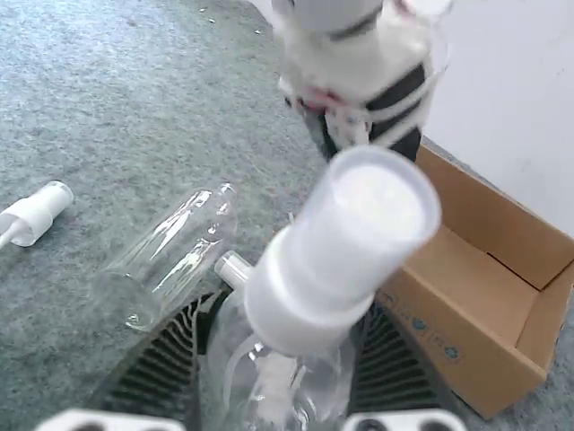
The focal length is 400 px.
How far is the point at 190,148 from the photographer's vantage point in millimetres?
352

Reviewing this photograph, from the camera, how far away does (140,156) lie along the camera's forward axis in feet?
1.063

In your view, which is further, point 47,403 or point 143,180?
point 143,180

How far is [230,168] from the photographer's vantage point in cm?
34.8

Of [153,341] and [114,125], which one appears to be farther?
[114,125]

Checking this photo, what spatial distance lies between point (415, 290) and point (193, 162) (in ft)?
0.691

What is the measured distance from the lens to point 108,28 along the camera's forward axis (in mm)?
477

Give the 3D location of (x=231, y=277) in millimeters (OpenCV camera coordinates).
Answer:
(-39, 37, 247)

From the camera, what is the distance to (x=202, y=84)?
0.442m

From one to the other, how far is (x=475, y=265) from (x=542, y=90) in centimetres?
21.0

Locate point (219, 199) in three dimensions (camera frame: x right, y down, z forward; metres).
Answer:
(-0.060, -0.013, 0.314)

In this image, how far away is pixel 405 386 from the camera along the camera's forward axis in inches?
3.39

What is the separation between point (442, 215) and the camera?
1.156ft

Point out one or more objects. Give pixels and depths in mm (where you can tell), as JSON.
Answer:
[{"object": "clear plastic bottle", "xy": [277, 378]}, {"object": "open brown cardboard box", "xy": [489, 296], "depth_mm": 314}]

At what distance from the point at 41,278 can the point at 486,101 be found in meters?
0.450

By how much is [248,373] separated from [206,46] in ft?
1.637

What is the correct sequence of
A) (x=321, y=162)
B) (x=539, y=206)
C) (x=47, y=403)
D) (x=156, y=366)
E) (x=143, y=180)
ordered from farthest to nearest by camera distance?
(x=539, y=206)
(x=321, y=162)
(x=143, y=180)
(x=47, y=403)
(x=156, y=366)

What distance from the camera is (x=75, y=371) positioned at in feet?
0.640
